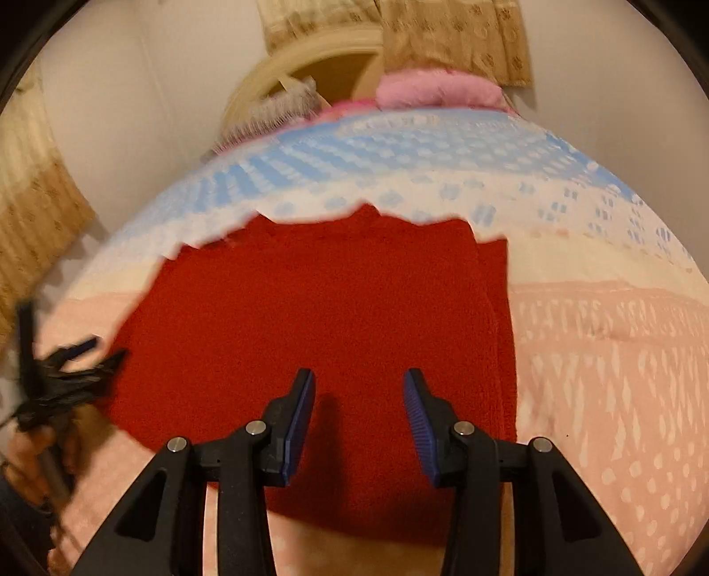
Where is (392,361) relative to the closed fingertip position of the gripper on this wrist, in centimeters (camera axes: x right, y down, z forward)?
(2.0, -0.3, 3.1)

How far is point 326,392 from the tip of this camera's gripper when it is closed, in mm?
35

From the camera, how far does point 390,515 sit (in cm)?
10.1

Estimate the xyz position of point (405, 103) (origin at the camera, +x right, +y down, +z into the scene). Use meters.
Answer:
(0.192, -0.807, 0.856)

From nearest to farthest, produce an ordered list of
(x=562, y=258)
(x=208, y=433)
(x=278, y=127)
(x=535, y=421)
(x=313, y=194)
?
1. (x=535, y=421)
2. (x=208, y=433)
3. (x=562, y=258)
4. (x=313, y=194)
5. (x=278, y=127)

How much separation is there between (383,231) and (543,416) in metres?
0.21

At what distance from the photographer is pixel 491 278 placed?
187 mm

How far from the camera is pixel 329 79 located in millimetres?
1176

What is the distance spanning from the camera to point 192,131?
59.79 inches

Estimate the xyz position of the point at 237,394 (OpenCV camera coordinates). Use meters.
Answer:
(-0.080, 0.059, 0.164)

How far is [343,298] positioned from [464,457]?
155 mm

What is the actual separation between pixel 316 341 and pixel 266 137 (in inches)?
48.78

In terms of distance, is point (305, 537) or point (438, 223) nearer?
point (305, 537)

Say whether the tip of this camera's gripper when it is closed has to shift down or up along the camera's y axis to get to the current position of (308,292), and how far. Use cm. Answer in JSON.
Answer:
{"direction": "up", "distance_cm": 4.8}

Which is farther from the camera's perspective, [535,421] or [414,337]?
[414,337]

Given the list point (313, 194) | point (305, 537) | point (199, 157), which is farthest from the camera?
point (199, 157)

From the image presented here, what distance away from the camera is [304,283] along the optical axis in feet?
0.76

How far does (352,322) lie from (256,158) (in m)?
0.76

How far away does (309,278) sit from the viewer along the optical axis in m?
0.24

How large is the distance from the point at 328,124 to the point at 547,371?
41.32 inches

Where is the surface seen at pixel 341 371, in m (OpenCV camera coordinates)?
(-0.010, 0.040, 0.163)

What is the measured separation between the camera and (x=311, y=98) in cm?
120.9

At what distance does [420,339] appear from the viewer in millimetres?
165

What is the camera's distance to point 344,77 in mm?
1162

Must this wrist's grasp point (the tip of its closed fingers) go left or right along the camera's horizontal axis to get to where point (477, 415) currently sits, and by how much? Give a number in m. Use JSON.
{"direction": "right", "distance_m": 0.059}

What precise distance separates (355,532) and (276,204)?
0.40m

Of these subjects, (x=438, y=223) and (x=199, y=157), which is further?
(x=199, y=157)
